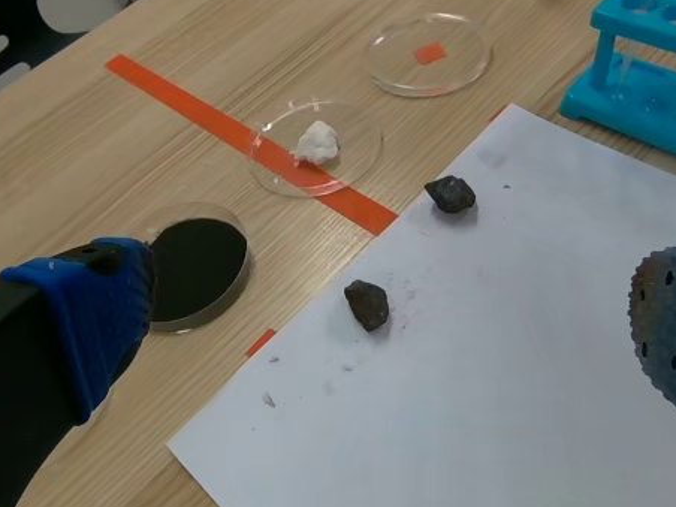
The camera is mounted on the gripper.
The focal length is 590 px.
Work out how far pixel (625,489) is from the camera's viewpoint. Report lengths in cm. A rough figure will do. Return JSON.
Answer:
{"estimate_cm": 25}
From the camera's viewpoint, is pixel (582,364) closer in than pixel (106,295)? Return JSON.
Answer:
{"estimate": false}
Pixel (670,75) vs pixel (106,317), which is nearer the lens? Return JSON.
Answer:
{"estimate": "pixel (106,317)"}
How far away does pixel (250,198) sit from the point where this was shot (cm)? A rough figure will do. Return JSON.
Answer:
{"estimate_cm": 38}
I'm checking: pixel (646,132) further than 10 cm from the camera? Return JSON.
Answer:
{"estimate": true}
